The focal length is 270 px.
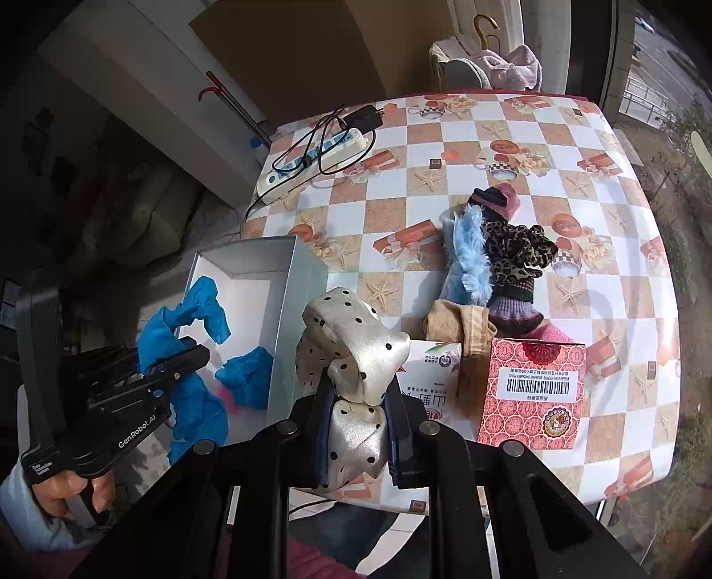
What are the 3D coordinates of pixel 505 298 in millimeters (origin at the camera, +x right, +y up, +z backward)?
(164, 6, -276)

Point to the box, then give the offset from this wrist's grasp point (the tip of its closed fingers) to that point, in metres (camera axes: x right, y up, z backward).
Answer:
(289, 285), offset (-0.081, 0.058, -0.181)

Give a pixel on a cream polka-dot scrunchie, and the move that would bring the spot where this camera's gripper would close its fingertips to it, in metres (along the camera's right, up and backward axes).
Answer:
(352,343), offset (-0.004, 0.021, 0.023)

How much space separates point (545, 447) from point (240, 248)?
42.7 centimetres

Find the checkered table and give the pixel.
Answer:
(601, 134)

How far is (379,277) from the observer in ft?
1.243

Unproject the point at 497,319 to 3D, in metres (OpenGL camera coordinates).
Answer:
(0.153, -0.017, -0.276)

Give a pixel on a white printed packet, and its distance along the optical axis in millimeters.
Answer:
(427, 379), 258 millimeters

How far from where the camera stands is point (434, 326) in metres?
0.284

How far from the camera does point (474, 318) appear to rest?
0.273m

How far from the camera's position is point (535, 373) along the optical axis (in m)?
0.154

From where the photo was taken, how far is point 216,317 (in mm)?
200

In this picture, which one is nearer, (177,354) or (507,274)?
(177,354)

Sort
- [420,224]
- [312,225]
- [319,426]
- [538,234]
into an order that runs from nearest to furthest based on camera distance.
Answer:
[319,426]
[538,234]
[420,224]
[312,225]

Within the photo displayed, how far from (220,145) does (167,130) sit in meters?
0.273

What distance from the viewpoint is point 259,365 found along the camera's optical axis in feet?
1.181

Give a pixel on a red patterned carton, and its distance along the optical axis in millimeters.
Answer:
(530, 392), 152 millimeters

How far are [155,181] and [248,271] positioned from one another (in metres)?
1.181

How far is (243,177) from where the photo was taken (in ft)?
3.773

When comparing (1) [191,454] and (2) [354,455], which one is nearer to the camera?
(1) [191,454]

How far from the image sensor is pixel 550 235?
0.309 metres

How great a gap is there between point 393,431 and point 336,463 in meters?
0.026
